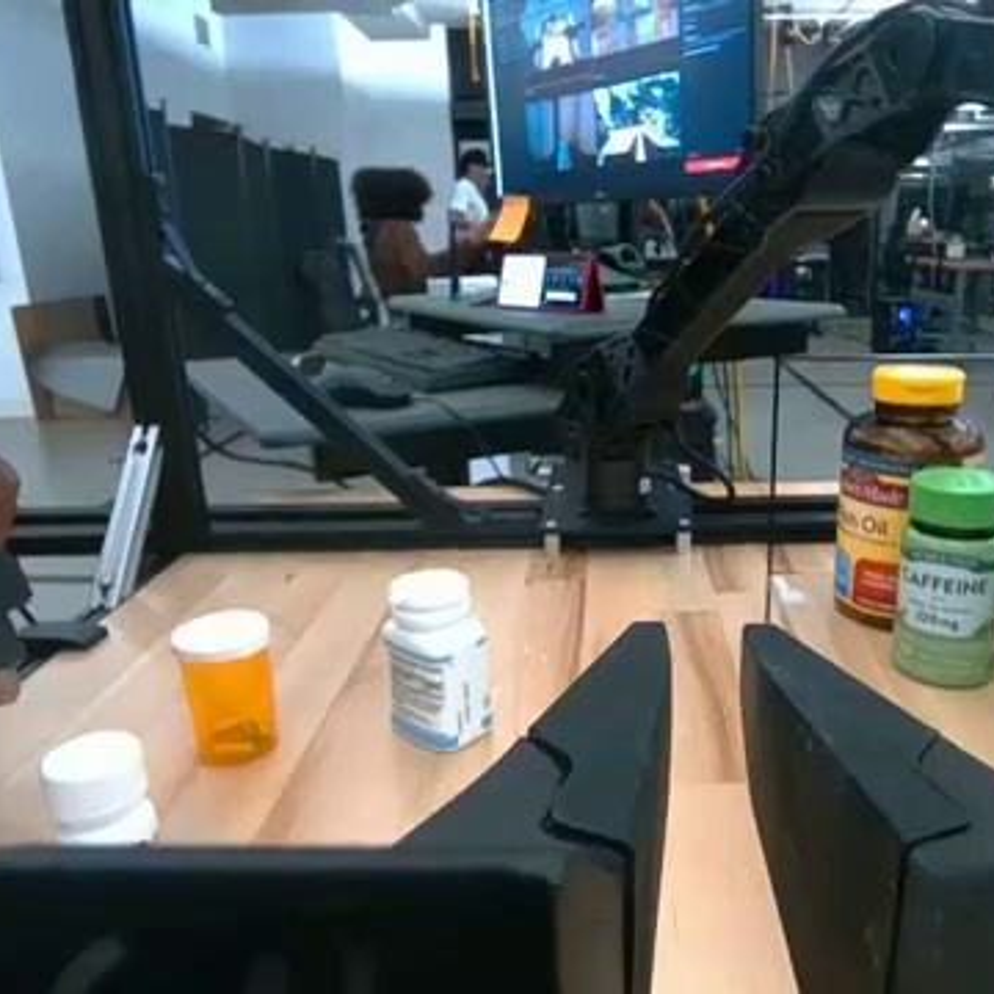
Query: Would a left-to-right scan of this photo reach the white-cap bottle at (92, 768) before the white-capped bottle at (434, 636)?
Options: no | yes
Result: yes
Query: To decrease the gap between the white-capped bottle at (434, 636) and the white-cap bottle at (92, 768) by moving only the white-capped bottle at (434, 636), do I sweep it right or left in the image?
Options: left | right
Result: left
